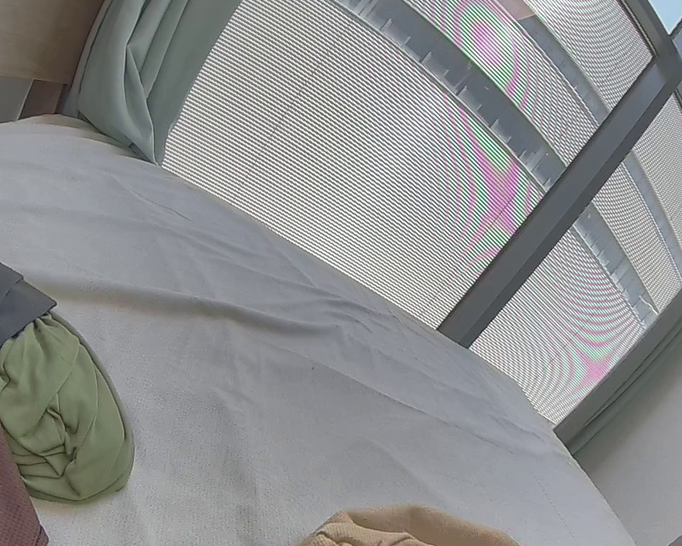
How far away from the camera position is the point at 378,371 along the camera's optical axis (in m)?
0.64

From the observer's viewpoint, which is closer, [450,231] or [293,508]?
[293,508]

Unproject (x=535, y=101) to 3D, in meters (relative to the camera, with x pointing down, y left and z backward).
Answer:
(-0.680, -0.702, -1.262)

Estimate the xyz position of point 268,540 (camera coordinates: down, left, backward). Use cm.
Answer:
(19.5, 5.9, -22.2)

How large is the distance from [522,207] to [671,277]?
106.3 cm

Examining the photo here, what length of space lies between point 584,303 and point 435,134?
3.371 ft

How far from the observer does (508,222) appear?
1.43 meters

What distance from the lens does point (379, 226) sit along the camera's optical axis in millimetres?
1316

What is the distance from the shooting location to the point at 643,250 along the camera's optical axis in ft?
4.80

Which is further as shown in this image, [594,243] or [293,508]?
[594,243]

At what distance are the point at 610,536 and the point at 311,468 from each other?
2.869 feet

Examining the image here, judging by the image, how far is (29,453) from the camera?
6.49 inches

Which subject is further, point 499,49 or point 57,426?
point 499,49

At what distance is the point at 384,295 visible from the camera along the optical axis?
142.1cm

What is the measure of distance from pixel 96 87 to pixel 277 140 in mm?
526

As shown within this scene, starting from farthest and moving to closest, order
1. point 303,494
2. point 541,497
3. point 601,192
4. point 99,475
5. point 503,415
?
point 601,192 → point 503,415 → point 541,497 → point 303,494 → point 99,475

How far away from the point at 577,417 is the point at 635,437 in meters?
0.34

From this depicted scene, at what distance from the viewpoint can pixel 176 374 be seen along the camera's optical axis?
0.33 metres

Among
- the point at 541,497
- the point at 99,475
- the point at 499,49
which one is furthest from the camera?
the point at 499,49

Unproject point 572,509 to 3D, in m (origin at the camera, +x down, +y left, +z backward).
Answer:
(0.505, -0.531, -0.609)

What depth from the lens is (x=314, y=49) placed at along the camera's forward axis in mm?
1062

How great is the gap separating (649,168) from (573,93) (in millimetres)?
491

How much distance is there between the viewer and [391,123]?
119.4 cm
